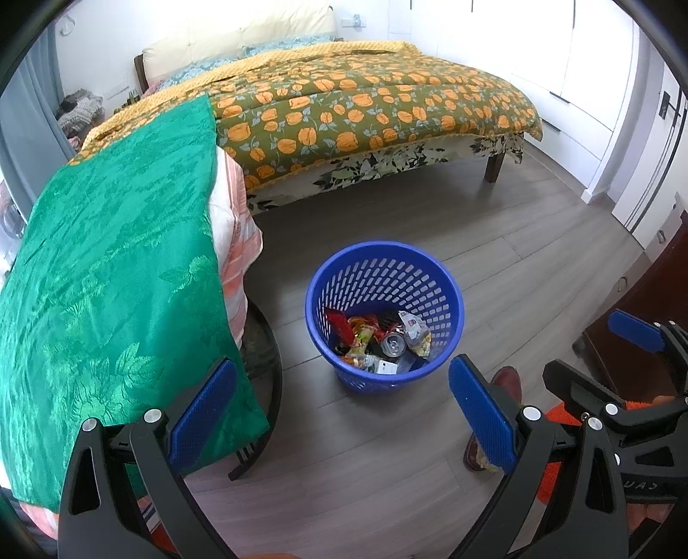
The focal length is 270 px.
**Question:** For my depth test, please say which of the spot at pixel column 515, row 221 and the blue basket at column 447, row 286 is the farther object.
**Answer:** the spot at pixel column 515, row 221

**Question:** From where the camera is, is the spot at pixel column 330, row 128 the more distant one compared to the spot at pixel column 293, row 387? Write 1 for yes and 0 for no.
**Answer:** 0

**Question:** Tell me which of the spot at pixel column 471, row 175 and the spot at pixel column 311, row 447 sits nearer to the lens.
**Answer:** the spot at pixel column 311, row 447

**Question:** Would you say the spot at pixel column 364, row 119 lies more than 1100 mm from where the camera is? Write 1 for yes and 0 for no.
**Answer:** 0

